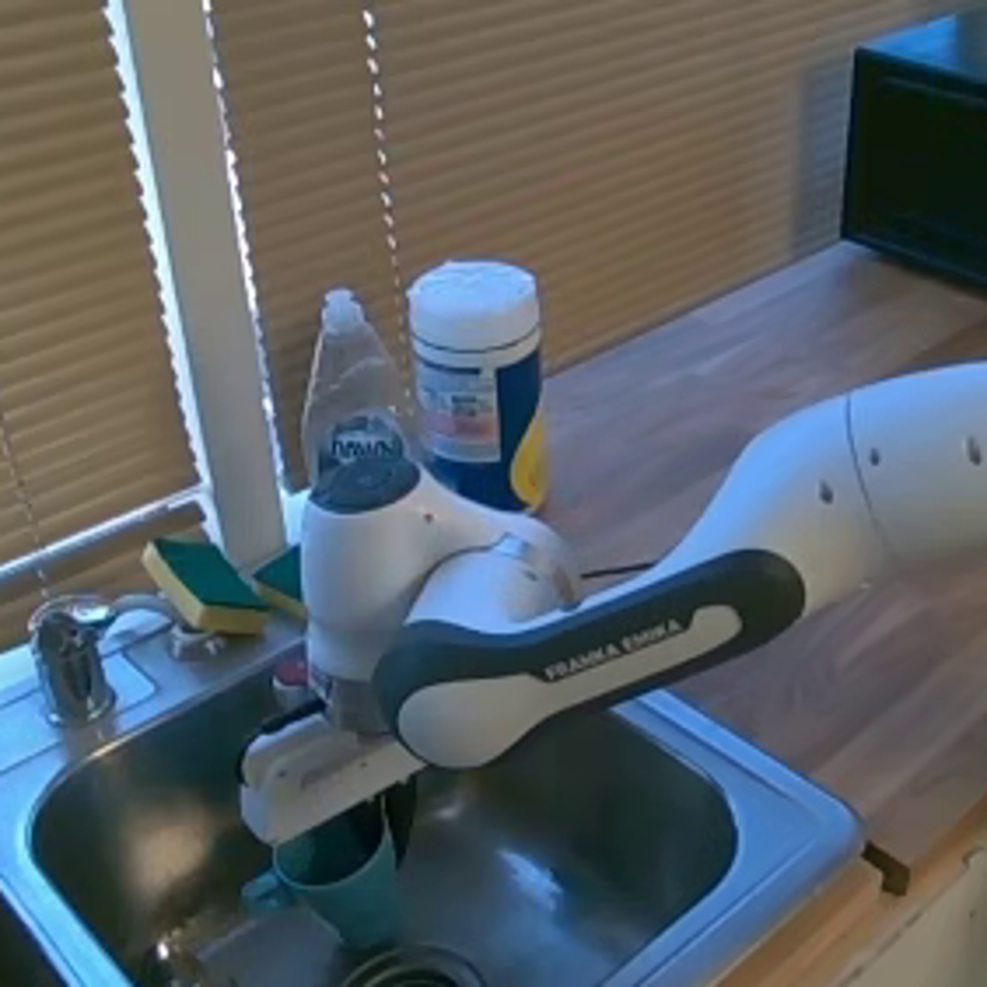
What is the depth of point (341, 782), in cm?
95.9
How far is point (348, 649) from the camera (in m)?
0.90
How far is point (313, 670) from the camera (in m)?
0.93
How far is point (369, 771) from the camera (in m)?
0.97
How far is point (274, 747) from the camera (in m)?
0.92
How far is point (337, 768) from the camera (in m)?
0.95
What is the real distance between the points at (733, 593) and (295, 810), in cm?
37.2
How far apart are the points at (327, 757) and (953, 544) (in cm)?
44.2
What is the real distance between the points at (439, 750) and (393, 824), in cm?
25.6
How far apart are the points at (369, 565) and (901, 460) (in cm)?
32.7
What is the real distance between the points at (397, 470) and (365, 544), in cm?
5.3
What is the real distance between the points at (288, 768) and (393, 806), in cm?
12.5
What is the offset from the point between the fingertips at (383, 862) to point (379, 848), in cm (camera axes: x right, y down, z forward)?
0.1, -1.9, -2.7
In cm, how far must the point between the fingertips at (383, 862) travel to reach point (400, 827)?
4.2
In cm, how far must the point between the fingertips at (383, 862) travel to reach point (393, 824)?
4.9
